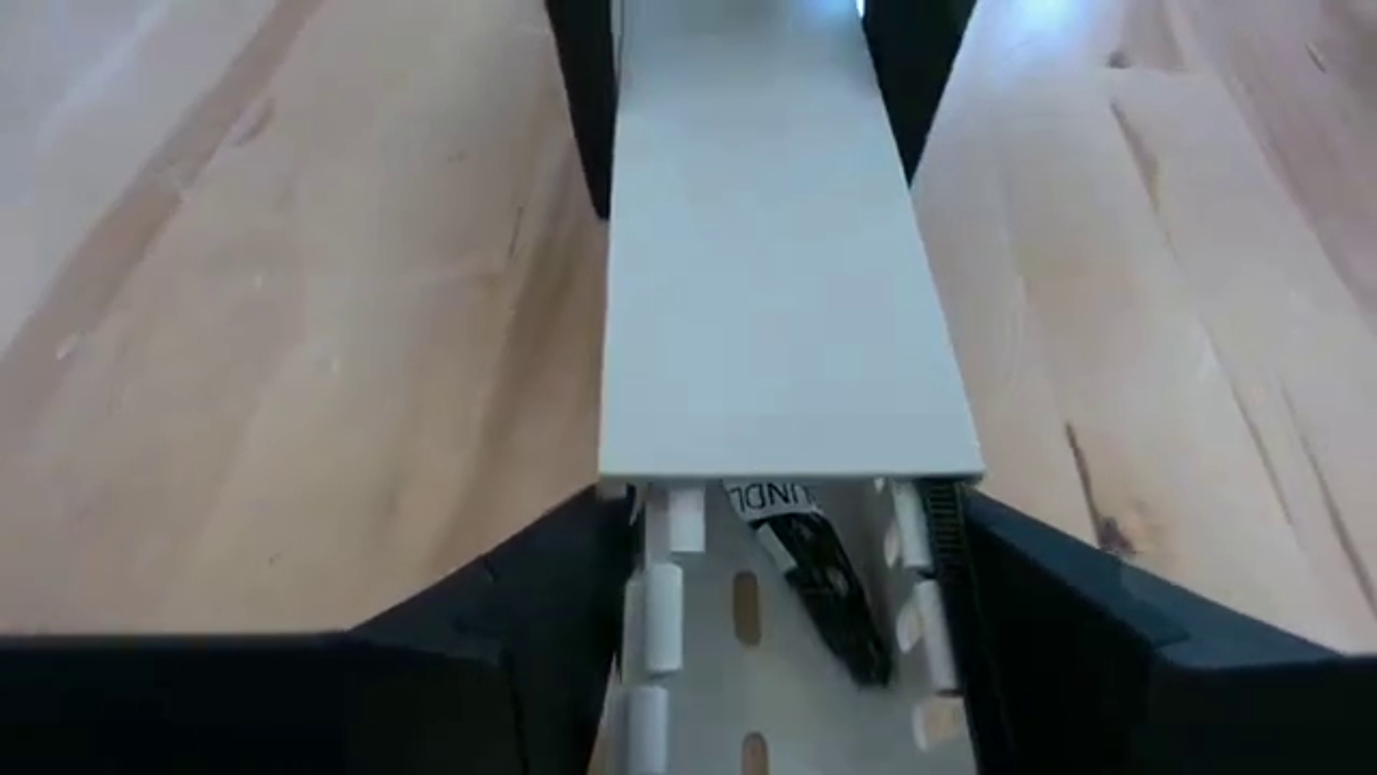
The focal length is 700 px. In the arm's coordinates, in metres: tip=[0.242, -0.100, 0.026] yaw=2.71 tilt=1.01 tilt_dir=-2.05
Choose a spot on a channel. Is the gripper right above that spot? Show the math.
Channel: at (777, 323)
Going straight down, the gripper lands at: (759, 516)
Error right in the image: about 0.000 m
Error up in the image: about 0.017 m
Image right, in the arm's axes = (cos(yaw), sin(yaw)) = (cos(2.71), sin(2.71)) = (-0.908, 0.418)
Image up, in the arm's axes = (-sin(yaw), cos(yaw)) = (-0.418, -0.908)
Move = error right * image right + error up * image up = 0.000 * (-0.908, 0.418) + 0.017 * (-0.418, -0.908) = (-0.007, -0.015) m
Target = tip + move = (0.242, -0.100) + (-0.007, -0.015) = (0.235, -0.115) m
Distance to move = sqrt((-0.007)^2 + (-0.015)^2) = 0.017 m
Lined up (within 0.02 m)? 0.017 < 0.02, so yes
